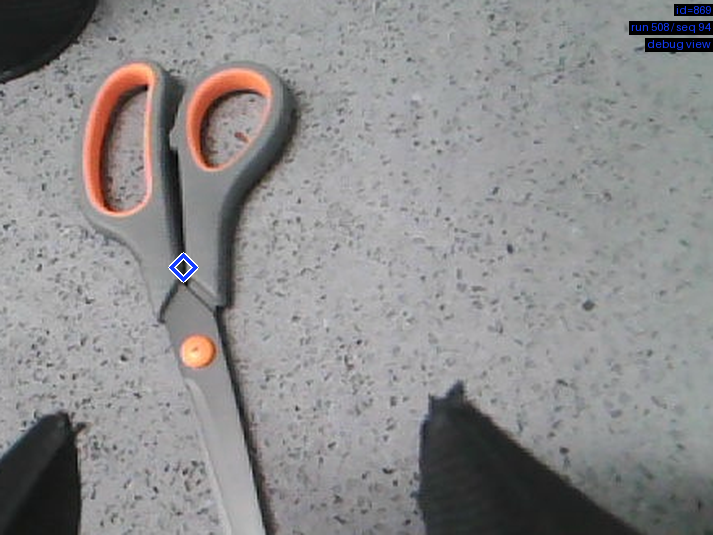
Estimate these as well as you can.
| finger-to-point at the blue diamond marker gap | 0.139 metres. |
